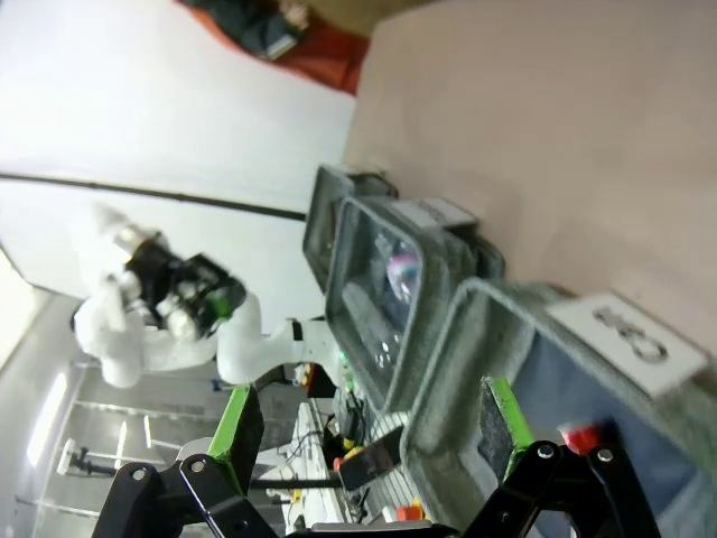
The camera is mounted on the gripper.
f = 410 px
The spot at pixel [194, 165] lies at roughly one thousand three hundred twenty-nine millimetres from the camera.
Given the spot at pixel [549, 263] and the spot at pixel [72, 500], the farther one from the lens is the spot at pixel [72, 500].
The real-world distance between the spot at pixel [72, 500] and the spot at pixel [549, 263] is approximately three thousand four hundred eighty-five millimetres.
